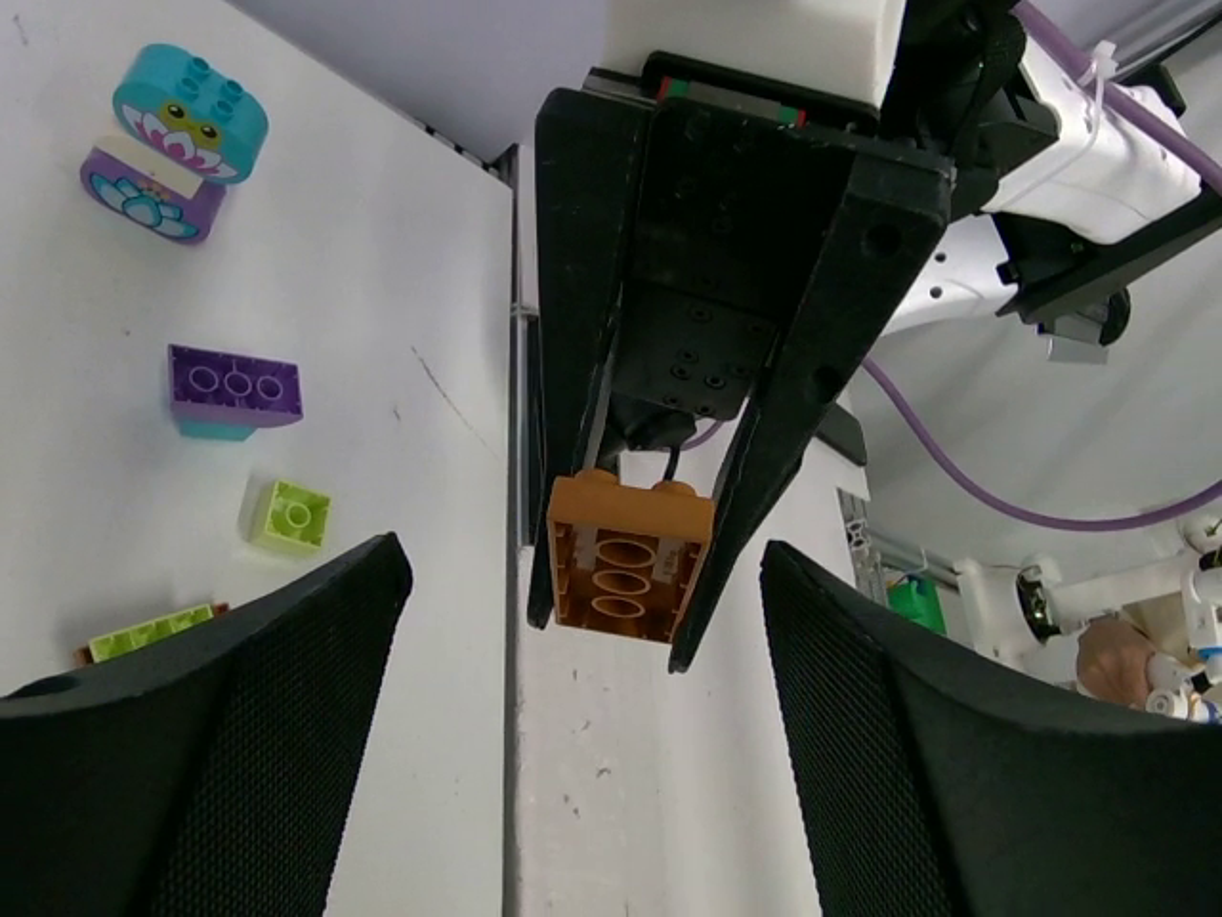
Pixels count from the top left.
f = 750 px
The estimated width of the lime green brick seen at (291, 516) is thirty-five millimetres.
The estimated width of the purple brick seen at (235, 390) is thirty-five millimetres.
Along the camera's viewing axis, the lime green brick seen at (291, 516) is three hundred ninety-six millimetres out.
Between the lime green brick seen at (291, 516) and the purple brick seen at (235, 390), the distance is seventy-one millimetres.
The purple brick seen at (235, 390) is at a depth of three hundred seventy-nine millimetres.
